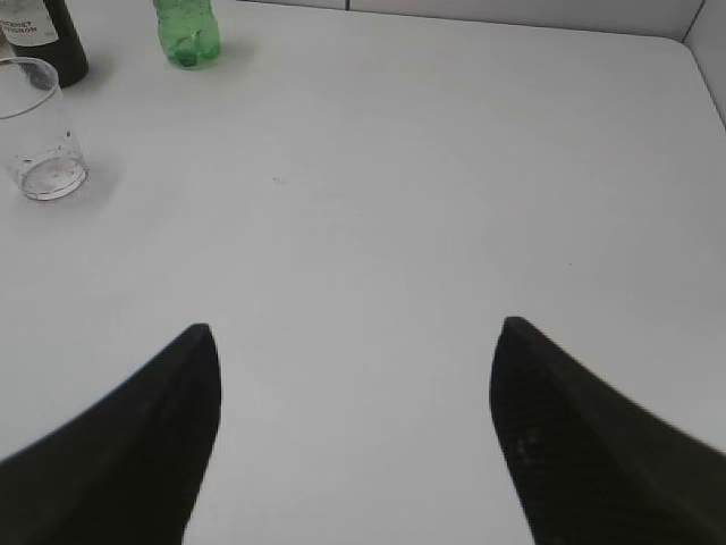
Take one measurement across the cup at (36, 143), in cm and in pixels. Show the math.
Physical size: about 10.9 cm
Endpoints: (9, 56), (54, 199)
Size in the image = sqrt((54 - 9)^2 + (199 - 56)^2) = 150 px
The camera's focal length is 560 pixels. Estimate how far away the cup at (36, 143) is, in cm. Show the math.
Distance = focal length * physical size / size in the image = 560 * 10.9 / 150 = 40.7 cm
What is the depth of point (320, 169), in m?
0.47
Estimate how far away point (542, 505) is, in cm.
9.8
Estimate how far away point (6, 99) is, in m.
0.42
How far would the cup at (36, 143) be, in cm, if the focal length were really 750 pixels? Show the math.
Distance = focal length * physical size / size in the image = 750 * 10.9 / 150 = 54.5 cm
